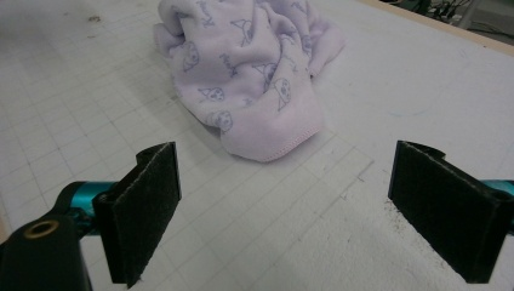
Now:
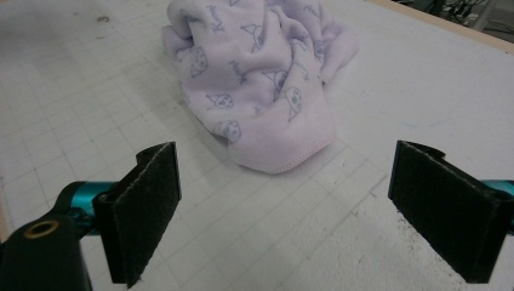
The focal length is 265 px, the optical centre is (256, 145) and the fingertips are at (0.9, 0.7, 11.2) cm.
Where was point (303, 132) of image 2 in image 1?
[293, 121]
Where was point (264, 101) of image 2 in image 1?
[255, 93]
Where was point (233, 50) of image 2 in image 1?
[224, 44]
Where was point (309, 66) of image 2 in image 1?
[297, 59]
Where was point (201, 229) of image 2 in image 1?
[196, 216]
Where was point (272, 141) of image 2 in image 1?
[262, 130]
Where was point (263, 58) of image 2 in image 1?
[253, 52]
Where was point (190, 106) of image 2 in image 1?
[183, 99]
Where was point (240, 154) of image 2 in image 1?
[232, 143]
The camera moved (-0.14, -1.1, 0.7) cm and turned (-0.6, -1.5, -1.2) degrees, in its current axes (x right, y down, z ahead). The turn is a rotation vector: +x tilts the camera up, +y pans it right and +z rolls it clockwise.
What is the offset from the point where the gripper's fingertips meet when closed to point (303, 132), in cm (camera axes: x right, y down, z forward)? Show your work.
Match in image 1: (293, 121)
Lens distortion: small
With the camera's turn undone = (293, 121) rotated by (0.6, 1.5, 1.2) degrees = (301, 119)
Shift in y = 119 − 132 = -13 px
Pixels from centre = 119 − 145 = -26 px
Depth = (focal length × move down − pixels from centre × move ahead) ÷ shift = (265 × (-1.1) − (-26) × 0.7) ÷ (-13) = (-291.5 − (-18.2)) ÷ (-13) = -273.3 ÷ (-13) = 21.0 cm
Right of the camera = (x − centre x) × depth ÷ focal length = (303 − 256) × 21.0 ÷ 265 = 3.7 cm
Down from the camera = (y − centre y) × depth ÷ focal length = (132 − 145) × 21.0 ÷ 265 = -1.0 cm
From the fingertips = (right, down, depth) − fingertips = (3.7, -1.0, 21.0) − (0.9, 0.7, 11.2) = (2.8, -1.7, 9.8) cm
If I closed now, would that point be between the fingertips? no
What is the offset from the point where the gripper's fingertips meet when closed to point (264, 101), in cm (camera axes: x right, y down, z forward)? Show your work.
Match in image 1: (255, 93)
Lens distortion: small
With the camera's turn undone = (255, 93) rotated by (0.6, 1.5, 1.2) degrees = (263, 90)
Shift in y = 90 − 101 = -11 px
Pixels from centre = 90 − 145 = -55 px
Depth = (focal length × move down − pixels from centre × move ahead) ÷ shift = (265 × (-1.1) − (-55) × 0.7) ÷ (-11) = (-291.5 − (-38.5)) ÷ (-11) = -253 ÷ (-11) = 23.0 cm
Right of the camera = (x − centre x) × depth ÷ focal length = (264 − 256) × 23.0 ÷ 265 = 0.7 cm
Down from the camera = (y − centre y) × depth ÷ focal length = (101 − 145) × 23.0 ÷ 265 = -3.8 cm
From the fingertips = (right, down, depth) − fingertips = (0.7, -3.8, 23.0) − (0.9, 0.7, 11.2) = (-0.2, -4.5, 11.8) cm
If I closed now, would that point be between the fingertips? no
